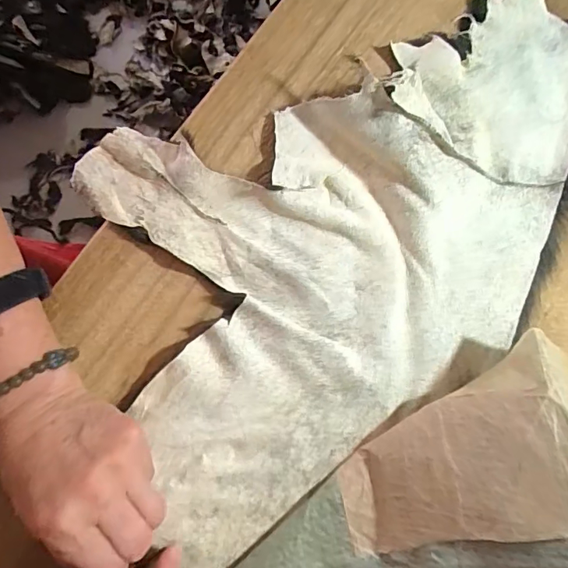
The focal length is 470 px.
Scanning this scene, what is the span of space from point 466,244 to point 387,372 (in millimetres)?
122

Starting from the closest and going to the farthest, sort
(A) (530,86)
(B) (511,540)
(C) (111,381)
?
1. (B) (511,540)
2. (C) (111,381)
3. (A) (530,86)

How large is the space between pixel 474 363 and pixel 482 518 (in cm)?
10.8

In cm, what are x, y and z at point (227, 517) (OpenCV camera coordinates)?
(-4.1, 15.9, 36.0)

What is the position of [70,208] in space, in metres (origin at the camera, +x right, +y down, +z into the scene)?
(-0.644, -0.230, 1.365)

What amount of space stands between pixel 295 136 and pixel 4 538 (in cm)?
36.3

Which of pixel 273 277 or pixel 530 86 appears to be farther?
pixel 530 86

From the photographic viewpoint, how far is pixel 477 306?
0.39 metres

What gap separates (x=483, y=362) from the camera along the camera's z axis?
0.39 m

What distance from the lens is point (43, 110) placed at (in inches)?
51.00

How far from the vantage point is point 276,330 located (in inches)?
14.61

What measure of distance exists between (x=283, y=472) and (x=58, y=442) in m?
0.16

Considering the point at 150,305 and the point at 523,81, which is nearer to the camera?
the point at 150,305

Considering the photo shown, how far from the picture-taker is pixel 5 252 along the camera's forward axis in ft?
1.01

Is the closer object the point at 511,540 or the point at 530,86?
the point at 511,540

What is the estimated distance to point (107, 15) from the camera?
1.40 meters

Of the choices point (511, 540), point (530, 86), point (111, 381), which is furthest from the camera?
point (530, 86)

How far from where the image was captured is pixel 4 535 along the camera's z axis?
34.6 centimetres

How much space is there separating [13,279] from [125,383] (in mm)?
113

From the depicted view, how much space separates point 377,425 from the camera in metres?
0.38

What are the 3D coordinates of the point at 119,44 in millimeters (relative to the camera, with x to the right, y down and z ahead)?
(-537, -784, 1410)

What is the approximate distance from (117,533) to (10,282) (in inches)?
6.59

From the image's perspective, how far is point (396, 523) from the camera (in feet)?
1.16
